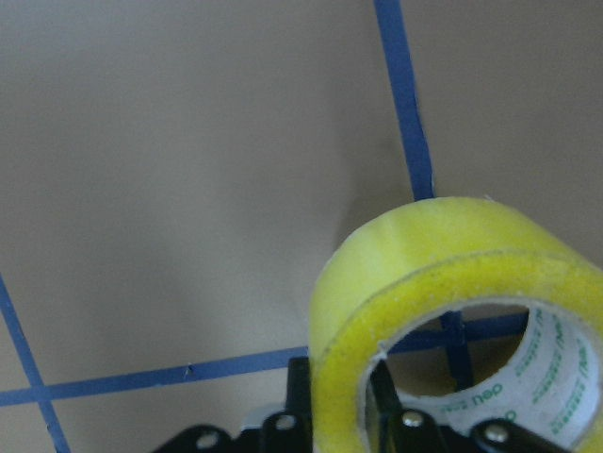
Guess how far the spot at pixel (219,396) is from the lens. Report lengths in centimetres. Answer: 23.4
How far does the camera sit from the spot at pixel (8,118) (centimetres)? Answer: 22.1
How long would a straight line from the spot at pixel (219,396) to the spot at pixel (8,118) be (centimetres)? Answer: 18.0
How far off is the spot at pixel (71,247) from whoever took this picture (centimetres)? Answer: 23.1
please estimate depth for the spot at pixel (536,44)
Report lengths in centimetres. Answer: 17.0
